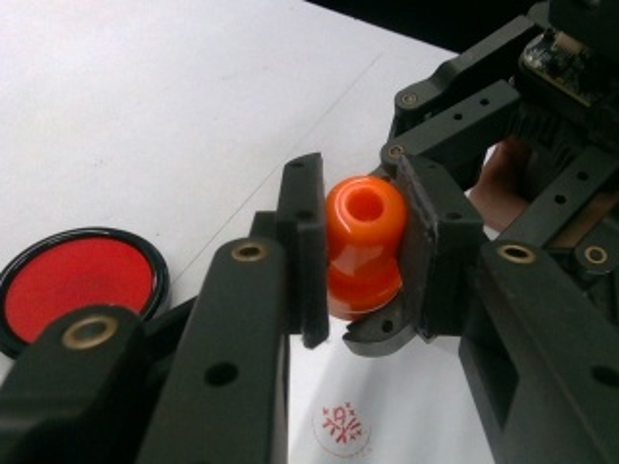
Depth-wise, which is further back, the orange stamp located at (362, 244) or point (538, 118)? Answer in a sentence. For the orange stamp located at (362, 244) versus point (538, 118), the deeper object is point (538, 118).
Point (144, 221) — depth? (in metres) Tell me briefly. The distance between the lens and point (144, 221) is 0.225 metres.
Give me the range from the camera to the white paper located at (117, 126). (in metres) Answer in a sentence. The z-distance from the camera to the white paper located at (117, 126) is 0.273 metres.
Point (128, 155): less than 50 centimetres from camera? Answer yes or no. yes
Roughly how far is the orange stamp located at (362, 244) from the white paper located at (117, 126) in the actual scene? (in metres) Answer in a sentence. A straight line from the orange stamp located at (362, 244) to the white paper located at (117, 126) would be 0.234 metres long.
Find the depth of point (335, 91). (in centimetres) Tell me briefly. The depth of point (335, 91) is 34.3 centimetres.
